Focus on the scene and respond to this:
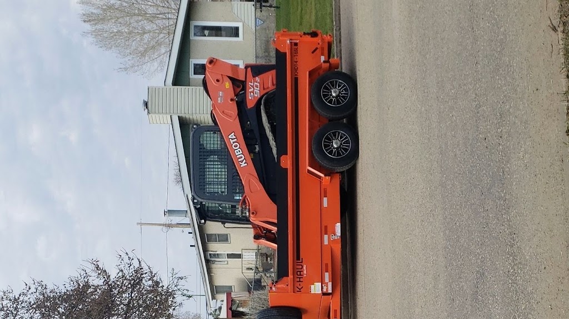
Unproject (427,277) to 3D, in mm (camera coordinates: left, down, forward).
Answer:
(-1361, 1126, 4660)

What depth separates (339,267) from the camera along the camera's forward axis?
7.09m

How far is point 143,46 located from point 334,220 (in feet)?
52.3

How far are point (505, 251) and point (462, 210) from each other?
0.65m

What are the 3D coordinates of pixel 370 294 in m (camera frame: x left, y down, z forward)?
(-1.18, 1.84, 6.69)

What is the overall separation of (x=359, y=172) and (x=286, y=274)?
183cm

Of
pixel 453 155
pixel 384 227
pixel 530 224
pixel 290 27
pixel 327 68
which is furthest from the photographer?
pixel 290 27

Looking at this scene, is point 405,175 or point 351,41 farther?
point 351,41

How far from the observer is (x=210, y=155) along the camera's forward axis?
9734 mm

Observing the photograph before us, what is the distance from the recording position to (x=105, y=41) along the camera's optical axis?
20109mm

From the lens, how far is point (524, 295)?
10.3 feet

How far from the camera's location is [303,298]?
23.0 ft

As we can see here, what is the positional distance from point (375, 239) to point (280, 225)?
1370mm

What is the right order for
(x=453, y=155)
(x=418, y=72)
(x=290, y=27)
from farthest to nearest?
1. (x=290, y=27)
2. (x=418, y=72)
3. (x=453, y=155)

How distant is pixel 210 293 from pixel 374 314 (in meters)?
10.3

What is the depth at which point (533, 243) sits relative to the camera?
310 cm

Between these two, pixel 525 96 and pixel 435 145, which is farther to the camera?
pixel 435 145

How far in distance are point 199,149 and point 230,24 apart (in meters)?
4.99

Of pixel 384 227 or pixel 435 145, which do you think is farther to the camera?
pixel 384 227

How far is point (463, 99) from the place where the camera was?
13.0 feet

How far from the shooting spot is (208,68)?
795 centimetres

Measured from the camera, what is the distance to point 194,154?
31.6 feet

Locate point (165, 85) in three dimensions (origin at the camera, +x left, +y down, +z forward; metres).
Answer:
(2.95, -1.84, 12.12)
